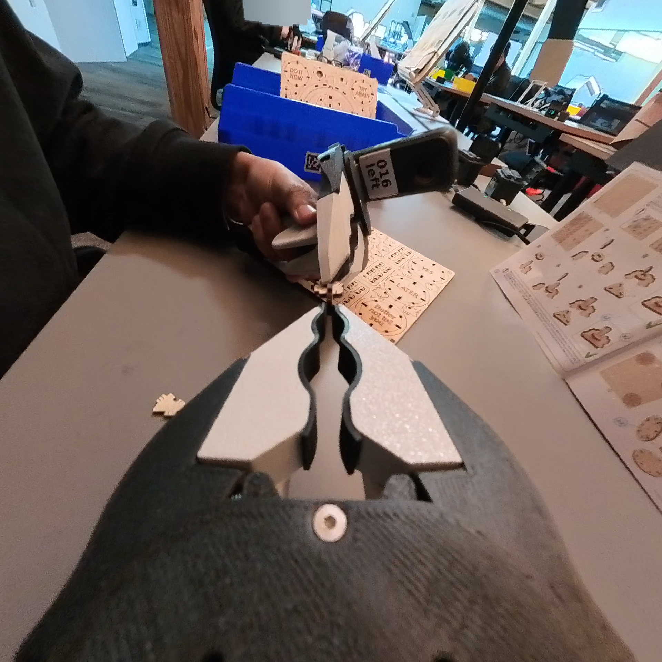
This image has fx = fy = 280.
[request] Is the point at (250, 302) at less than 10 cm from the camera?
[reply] no
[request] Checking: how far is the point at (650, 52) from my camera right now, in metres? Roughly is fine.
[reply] approximately 3.81 m
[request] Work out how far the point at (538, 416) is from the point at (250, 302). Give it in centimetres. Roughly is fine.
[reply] approximately 27 cm
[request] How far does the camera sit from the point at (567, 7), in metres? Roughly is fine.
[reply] approximately 1.80 m
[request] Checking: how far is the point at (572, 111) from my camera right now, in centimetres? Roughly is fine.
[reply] approximately 368 cm
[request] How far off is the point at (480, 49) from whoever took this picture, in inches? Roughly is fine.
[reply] approximately 167 in
